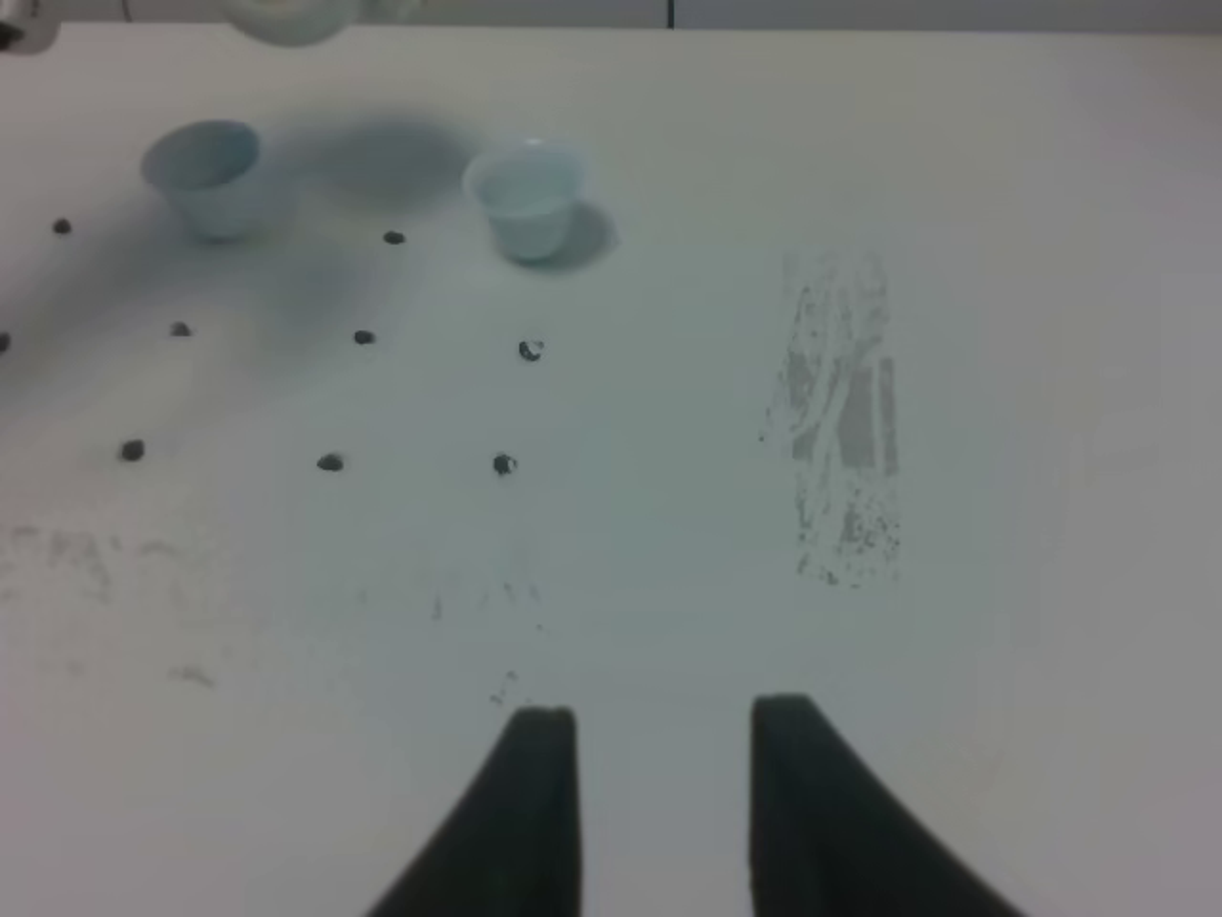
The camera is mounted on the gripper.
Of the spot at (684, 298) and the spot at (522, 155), the spot at (522, 155) is higher.
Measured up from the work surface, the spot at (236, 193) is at 34 mm.
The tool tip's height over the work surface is 252 mm.
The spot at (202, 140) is 45 mm above the work surface.
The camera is 363 mm above the work surface.
